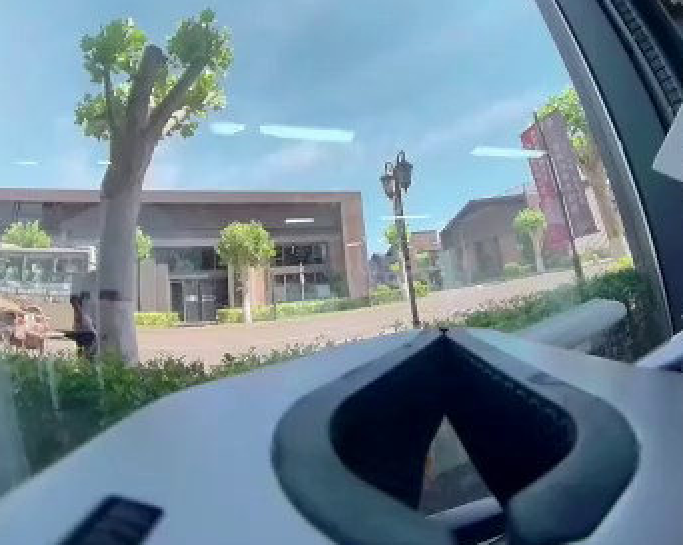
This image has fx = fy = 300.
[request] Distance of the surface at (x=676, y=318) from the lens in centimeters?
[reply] 20.4
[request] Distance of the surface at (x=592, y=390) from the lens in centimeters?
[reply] 5.4
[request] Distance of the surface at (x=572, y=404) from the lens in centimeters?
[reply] 5.3
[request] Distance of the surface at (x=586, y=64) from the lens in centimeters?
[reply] 23.0
